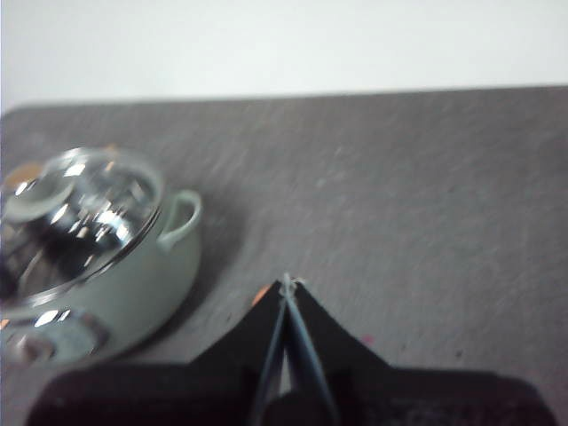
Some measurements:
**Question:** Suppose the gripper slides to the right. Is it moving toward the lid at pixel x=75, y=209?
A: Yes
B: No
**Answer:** B: No

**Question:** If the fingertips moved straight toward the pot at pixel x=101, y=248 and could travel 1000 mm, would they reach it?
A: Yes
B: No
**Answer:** A: Yes

